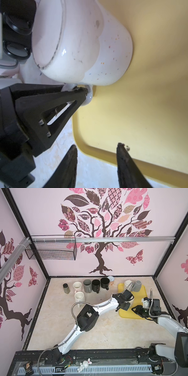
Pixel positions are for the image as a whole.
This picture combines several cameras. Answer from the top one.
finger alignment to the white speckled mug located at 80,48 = Left: 1.2 cm, then up: 7.6 cm
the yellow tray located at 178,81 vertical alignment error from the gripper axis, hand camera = Up: 4.4 cm
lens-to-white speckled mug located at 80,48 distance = 8.7 cm
